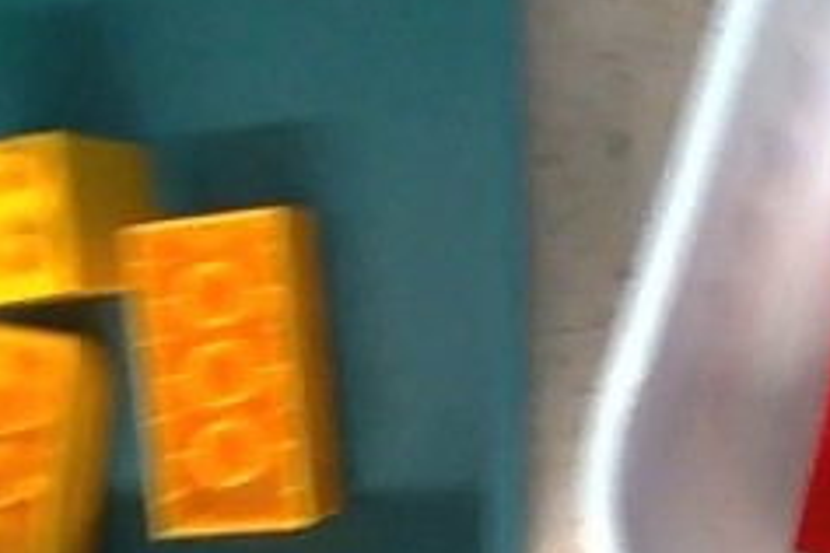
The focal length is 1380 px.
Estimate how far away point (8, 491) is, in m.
0.289
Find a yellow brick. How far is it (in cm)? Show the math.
Location: (229, 299)
Edges: (217, 216), (248, 530)
Size in the image = √((248 − 217)² + (530 − 216)²) = 316 px
Real size ≈ 6.3 cm
Depth = focal length × real size / size in the image = 1380 × 6.3 / 316 = 27.5 cm
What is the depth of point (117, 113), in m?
0.304
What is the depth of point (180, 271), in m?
0.277
